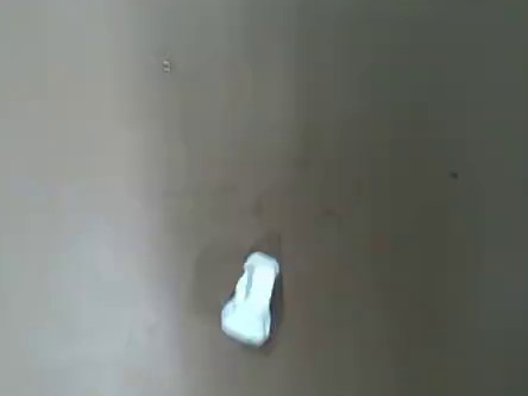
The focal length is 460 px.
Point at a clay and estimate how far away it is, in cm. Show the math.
Pixel: (252, 299)
Opposite edges: (244, 343), (255, 253)
Size in pixels = √((255 − 244)² + (343 − 253)²) = 91 px
True size ≈ 5.9 cm
Depth = focal length × true size / size in pixels = 460 × 5.9 / 91 = 29.8 cm
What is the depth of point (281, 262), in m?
0.296
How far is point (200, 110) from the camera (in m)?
0.279
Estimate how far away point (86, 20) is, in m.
0.270
